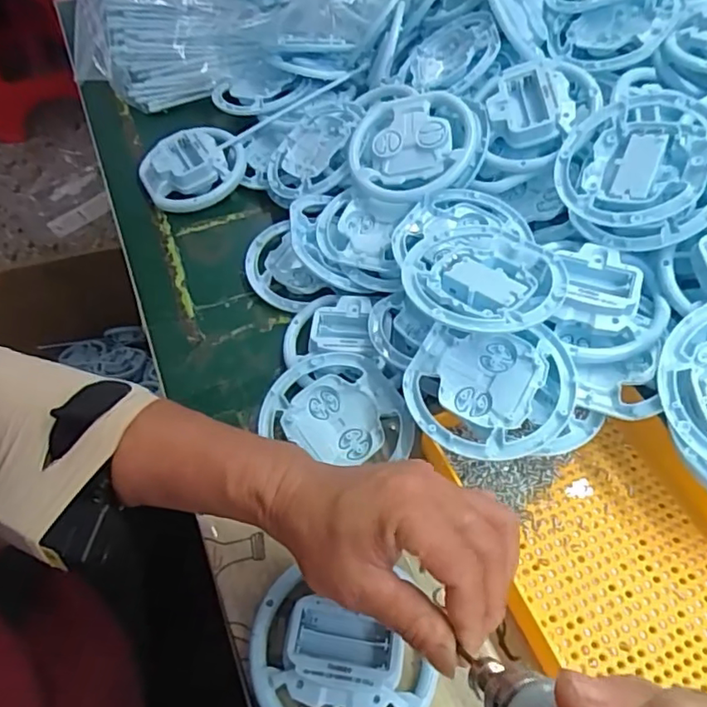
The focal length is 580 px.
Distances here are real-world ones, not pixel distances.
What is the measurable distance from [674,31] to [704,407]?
0.33 metres

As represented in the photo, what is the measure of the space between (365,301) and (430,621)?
253 mm

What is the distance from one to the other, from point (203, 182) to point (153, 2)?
0.758 ft

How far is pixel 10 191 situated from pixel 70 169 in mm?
198

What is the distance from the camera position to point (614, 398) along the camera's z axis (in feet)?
1.20

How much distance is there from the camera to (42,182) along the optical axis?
1710 millimetres

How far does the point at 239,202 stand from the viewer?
0.56 m

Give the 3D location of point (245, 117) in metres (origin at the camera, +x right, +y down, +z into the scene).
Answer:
(-0.111, -0.242, 0.595)

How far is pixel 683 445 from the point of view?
0.35 m

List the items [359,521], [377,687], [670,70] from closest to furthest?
[359,521]
[377,687]
[670,70]

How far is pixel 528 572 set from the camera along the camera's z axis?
35.0cm

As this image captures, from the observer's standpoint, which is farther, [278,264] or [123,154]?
[123,154]

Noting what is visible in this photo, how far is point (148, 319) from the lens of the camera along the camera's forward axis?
1.569ft

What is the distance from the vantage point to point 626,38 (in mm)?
483

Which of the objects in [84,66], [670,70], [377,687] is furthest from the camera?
[84,66]

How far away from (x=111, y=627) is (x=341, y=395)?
0.22 meters

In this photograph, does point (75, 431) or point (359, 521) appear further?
point (75, 431)

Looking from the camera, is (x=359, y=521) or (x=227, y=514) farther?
(x=227, y=514)

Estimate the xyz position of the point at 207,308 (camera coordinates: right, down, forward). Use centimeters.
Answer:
(-12.3, -3.8, 48.6)

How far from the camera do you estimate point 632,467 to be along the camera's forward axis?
0.39 meters

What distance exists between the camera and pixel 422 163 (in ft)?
1.54

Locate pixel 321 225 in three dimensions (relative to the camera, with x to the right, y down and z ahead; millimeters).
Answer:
(-27, -109, 492)

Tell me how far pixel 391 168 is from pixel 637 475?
11.65 inches
